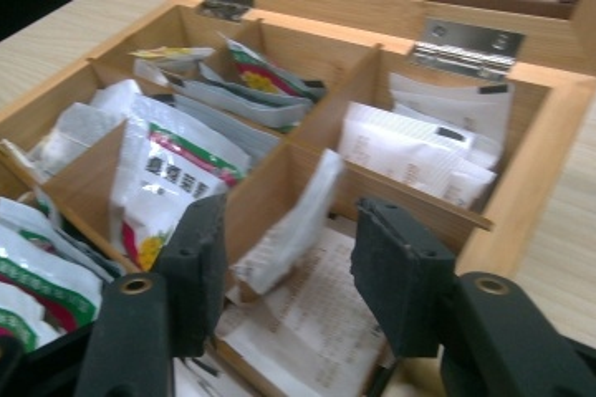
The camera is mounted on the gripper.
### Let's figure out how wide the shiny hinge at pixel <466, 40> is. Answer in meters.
Around 0.018 meters across.

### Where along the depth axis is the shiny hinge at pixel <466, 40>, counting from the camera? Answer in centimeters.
Estimated at 14.7 centimeters.

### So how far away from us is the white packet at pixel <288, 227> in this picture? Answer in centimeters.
About 10.6 centimeters from the camera.

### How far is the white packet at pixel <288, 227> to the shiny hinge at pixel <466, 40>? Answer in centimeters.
Roughly 11.4 centimeters.

